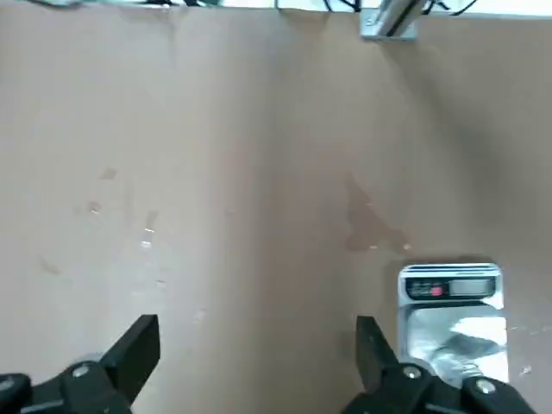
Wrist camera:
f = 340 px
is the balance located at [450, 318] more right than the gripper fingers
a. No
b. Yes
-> b
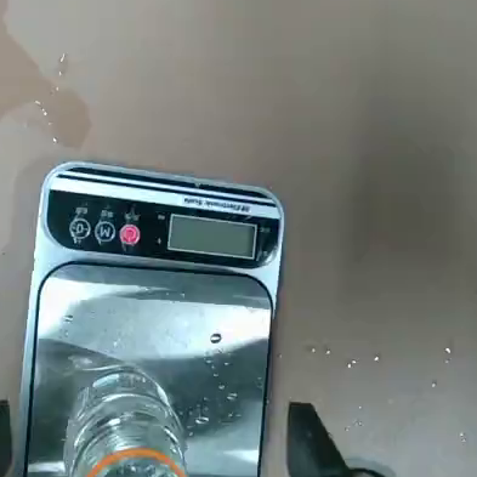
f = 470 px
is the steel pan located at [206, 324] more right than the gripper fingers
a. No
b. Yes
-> b
